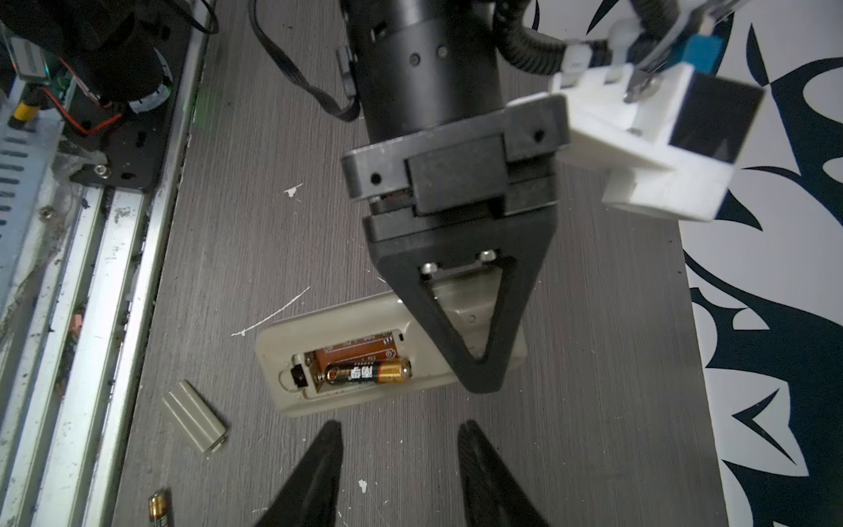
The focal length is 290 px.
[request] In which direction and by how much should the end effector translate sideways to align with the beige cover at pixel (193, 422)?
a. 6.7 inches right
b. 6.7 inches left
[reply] b
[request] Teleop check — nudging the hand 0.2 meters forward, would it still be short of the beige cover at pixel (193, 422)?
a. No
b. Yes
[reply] a
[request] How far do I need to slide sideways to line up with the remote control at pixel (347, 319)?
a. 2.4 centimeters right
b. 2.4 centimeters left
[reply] b
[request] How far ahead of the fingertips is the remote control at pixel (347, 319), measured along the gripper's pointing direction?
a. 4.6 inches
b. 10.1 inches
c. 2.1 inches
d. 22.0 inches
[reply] c
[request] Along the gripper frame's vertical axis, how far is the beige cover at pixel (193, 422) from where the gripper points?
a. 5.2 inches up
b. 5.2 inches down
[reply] b
